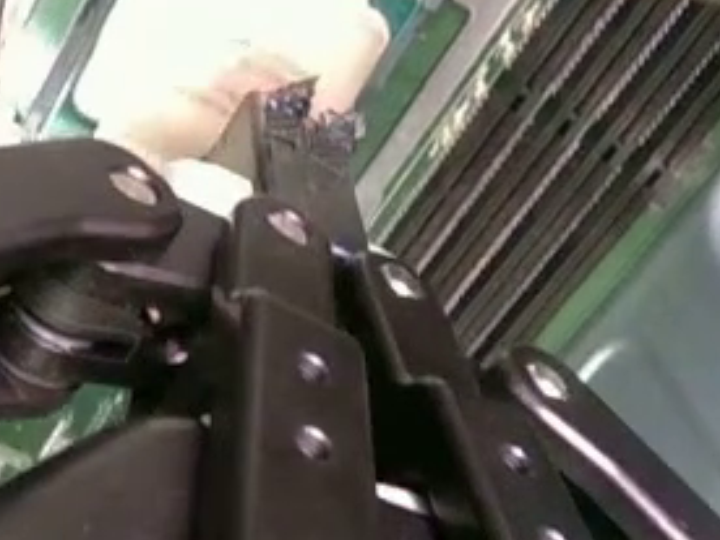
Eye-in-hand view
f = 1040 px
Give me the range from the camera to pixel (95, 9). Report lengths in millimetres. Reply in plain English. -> The camera sees pixel (95, 9) at a depth of 164 millimetres.
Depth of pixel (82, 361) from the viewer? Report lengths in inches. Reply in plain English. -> From where the picture was taken, pixel (82, 361) is about 4.2 inches away.
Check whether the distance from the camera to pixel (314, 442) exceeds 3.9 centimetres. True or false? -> True
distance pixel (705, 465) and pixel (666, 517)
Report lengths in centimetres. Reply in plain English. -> Measured point to point, pixel (705, 465) and pixel (666, 517) are 7.1 centimetres apart.
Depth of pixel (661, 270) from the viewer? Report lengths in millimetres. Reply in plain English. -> The camera is separated from pixel (661, 270) by 204 millimetres.
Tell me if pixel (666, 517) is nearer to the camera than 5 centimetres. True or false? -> False
